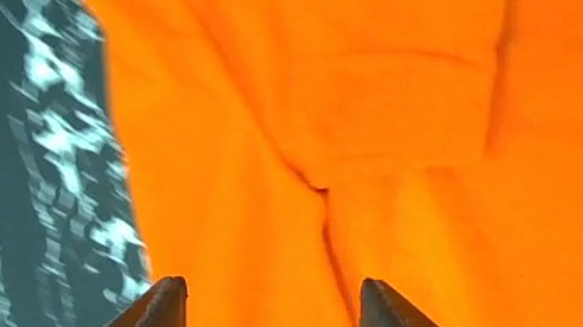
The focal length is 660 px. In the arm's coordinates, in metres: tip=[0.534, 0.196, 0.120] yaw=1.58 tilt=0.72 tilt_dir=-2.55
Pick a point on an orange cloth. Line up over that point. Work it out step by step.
Orange cloth: at (403, 21)
Where the gripper would land: (393, 191)
Gap right in the image ≈ 0.002 m
Gap up in the image ≈ 0.058 m
Image right, in the arm's axes = (cos(yaw), sin(yaw)) = (cos(1.58), sin(1.58)) = (-0.009, 1.000)
Image up, in the arm's axes = (-sin(yaw), cos(yaw)) = (-1.000, -0.009)
Move = gap right · image right + gap up · image up = 0.002 · (-0.009, 1.000) + 0.058 · (-1.000, -0.009) = (-0.058, 0.001) m
New position = tip + move = (0.534, 0.196) + (-0.058, 0.001) = (0.476, 0.197) m
Length of the move = √((-0.058)² + 0.001²) = 0.058 m
Already lined up (within 0.02 m)? 0.058 ≥ 0.02, so no
